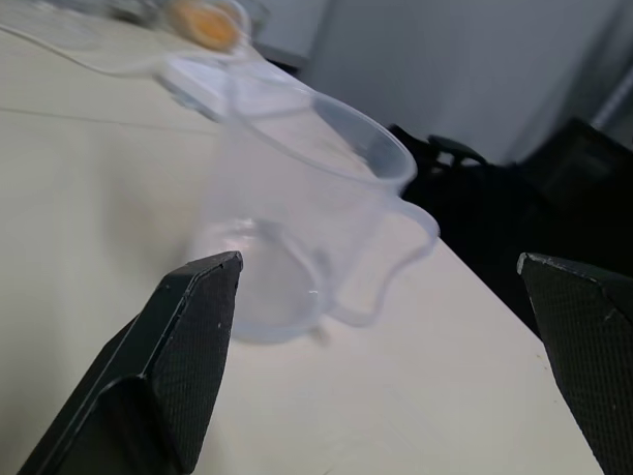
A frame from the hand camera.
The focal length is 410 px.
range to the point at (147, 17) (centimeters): 54.5
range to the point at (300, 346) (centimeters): 23.0
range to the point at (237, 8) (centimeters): 63.2
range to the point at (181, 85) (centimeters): 41.1
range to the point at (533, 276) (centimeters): 9.6
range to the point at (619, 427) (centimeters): 6.8
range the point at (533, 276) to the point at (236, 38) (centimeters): 63.4
